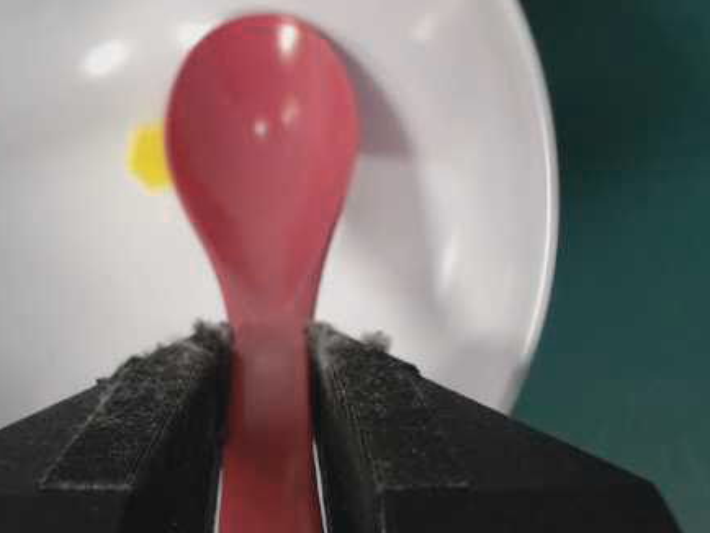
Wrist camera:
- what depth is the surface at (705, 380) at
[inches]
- 9.7 inches.
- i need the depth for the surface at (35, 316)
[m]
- 0.244 metres.
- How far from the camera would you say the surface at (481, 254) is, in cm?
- 20.5 centimetres.
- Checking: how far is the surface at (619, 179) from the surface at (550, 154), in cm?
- 7.0 centimetres.
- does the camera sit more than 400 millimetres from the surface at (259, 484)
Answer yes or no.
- No.
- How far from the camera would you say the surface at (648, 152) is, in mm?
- 250 millimetres.
